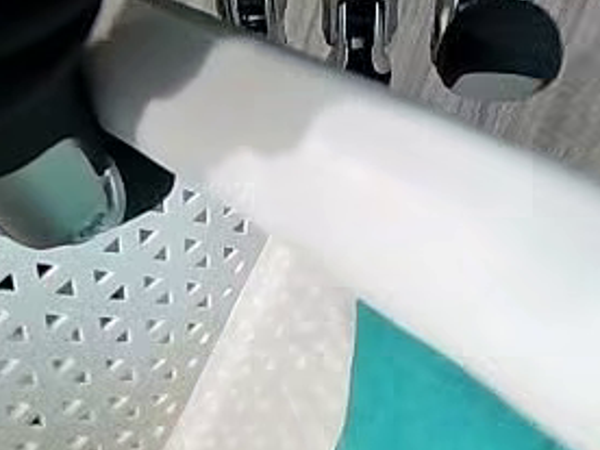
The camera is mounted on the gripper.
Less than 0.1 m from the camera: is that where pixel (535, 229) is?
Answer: Yep
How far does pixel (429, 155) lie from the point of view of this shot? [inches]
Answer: 2.7 in
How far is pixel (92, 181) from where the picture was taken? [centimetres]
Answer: 8.8 cm
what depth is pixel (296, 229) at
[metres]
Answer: 0.077 m
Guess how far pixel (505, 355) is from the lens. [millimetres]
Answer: 64 mm
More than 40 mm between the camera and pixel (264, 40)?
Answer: Yep
